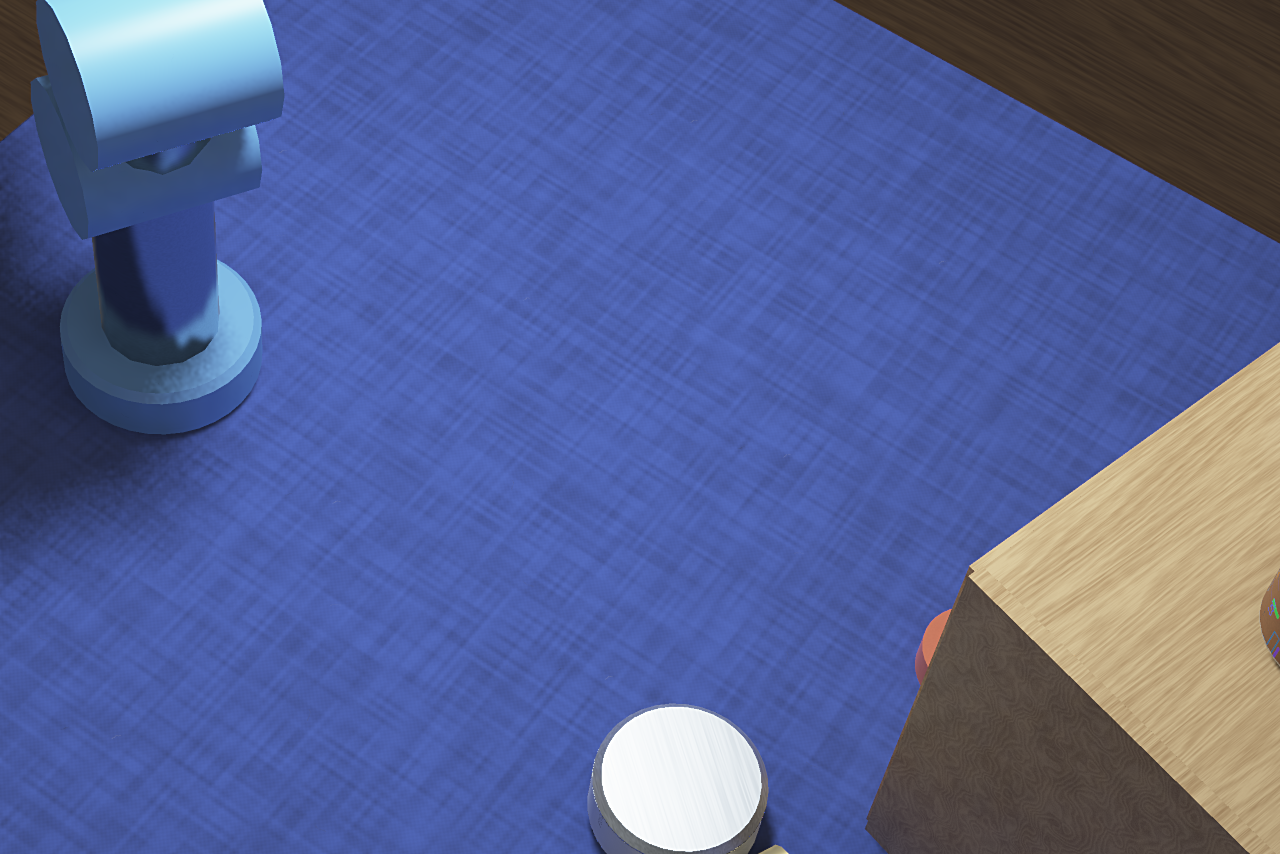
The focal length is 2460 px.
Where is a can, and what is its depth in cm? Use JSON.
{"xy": [677, 784], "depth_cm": 117.3}
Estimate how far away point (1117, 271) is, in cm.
143.8
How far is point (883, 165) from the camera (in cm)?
146.6
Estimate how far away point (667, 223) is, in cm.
142.1
